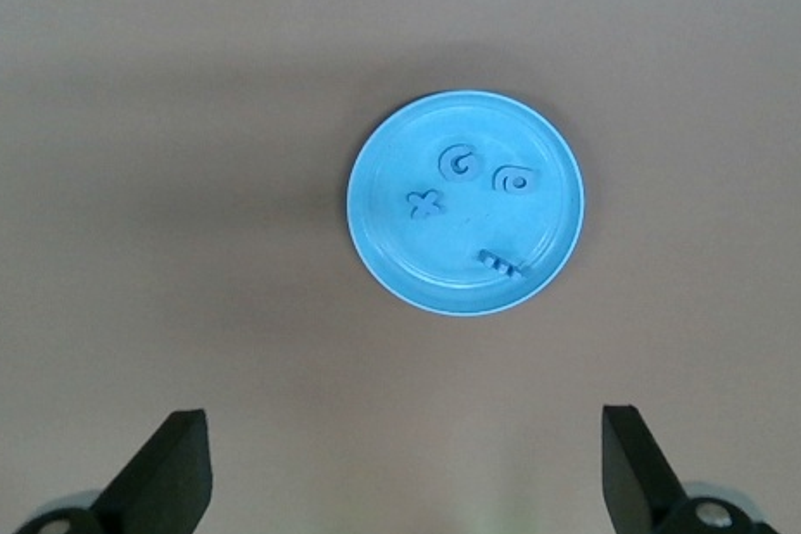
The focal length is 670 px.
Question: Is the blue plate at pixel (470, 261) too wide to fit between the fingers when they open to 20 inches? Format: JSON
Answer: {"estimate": false}

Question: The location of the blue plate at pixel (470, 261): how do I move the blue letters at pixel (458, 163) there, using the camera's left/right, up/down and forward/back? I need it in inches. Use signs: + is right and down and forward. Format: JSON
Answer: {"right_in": 0.4, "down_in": 3.4, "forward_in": 1.1}

